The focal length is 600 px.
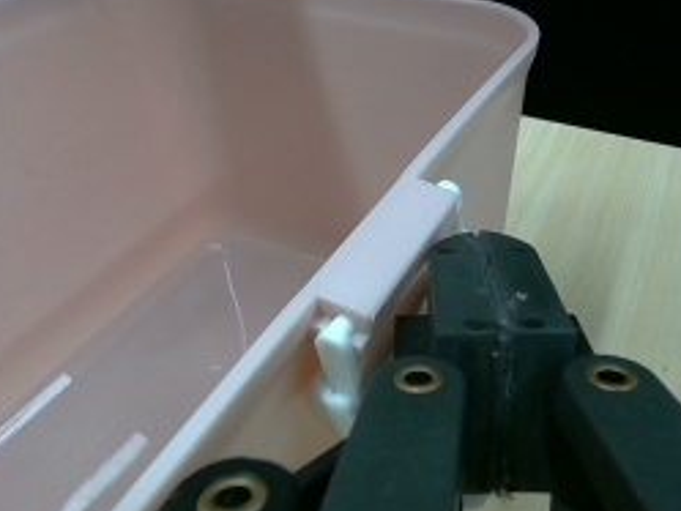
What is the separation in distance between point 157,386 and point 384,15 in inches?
6.19

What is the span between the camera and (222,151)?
270mm

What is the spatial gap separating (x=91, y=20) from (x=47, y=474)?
0.509 ft

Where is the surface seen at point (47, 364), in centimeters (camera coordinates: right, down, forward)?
(-10.8, 4.1, 24.1)

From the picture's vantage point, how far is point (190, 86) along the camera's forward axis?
25.4cm

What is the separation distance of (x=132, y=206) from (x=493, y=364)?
0.701ft

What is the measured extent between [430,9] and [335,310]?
0.464 ft

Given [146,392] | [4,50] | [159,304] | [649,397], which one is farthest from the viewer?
[159,304]

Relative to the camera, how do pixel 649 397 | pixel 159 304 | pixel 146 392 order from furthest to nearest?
pixel 159 304 → pixel 146 392 → pixel 649 397

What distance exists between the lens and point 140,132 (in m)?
0.251

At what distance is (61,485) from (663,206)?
0.286 m

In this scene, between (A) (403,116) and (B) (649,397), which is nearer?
(B) (649,397)

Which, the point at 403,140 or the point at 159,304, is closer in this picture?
the point at 403,140

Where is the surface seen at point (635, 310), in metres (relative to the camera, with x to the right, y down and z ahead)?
(0.126, 0.024, 0.239)

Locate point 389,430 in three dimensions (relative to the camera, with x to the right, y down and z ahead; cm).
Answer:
(0.5, 1.8, 6.1)

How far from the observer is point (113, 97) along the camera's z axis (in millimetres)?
237

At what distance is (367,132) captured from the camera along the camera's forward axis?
0.224 metres

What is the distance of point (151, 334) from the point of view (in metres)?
0.253

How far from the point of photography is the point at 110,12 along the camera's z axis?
8.91 inches

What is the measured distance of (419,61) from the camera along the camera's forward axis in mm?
195

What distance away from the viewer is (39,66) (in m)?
0.211

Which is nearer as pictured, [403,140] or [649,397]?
[649,397]
